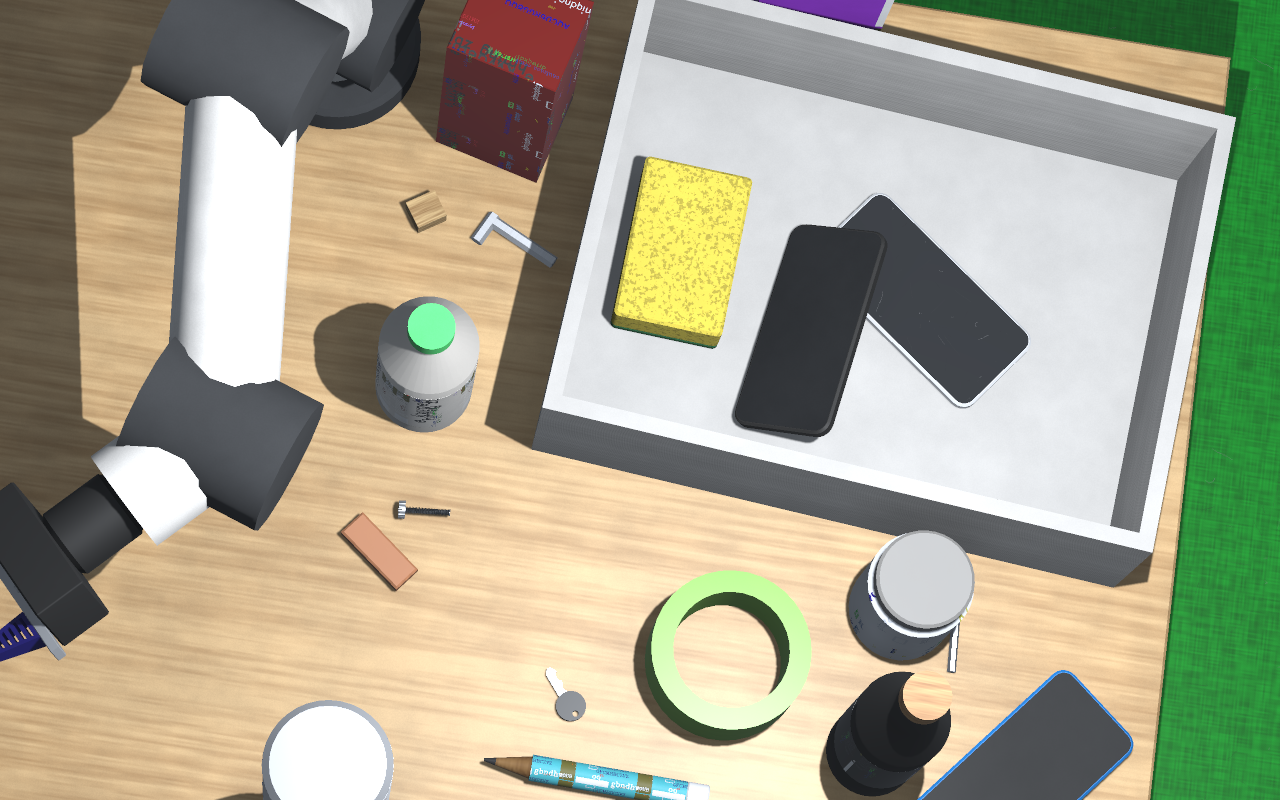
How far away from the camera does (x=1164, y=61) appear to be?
8.581 ft

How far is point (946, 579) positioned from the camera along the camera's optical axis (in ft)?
7.872

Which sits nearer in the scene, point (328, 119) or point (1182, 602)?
point (328, 119)

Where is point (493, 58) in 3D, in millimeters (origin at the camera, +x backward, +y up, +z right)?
(-2365, 214, -92)

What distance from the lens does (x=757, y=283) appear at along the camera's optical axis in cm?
254.9

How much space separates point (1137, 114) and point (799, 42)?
22.8 centimetres

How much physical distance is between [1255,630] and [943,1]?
2.080ft

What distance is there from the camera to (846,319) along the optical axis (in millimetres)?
2505

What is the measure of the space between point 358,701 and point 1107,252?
595 millimetres

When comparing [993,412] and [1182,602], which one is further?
[1182,602]

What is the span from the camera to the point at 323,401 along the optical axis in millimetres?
2507

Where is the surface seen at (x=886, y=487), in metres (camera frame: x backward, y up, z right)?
(-2.403, -0.056, 0.157)

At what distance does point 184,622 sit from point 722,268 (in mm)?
425

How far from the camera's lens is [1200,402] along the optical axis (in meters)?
3.361

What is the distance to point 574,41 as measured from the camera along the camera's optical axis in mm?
2372

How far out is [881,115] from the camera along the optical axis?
2.585m
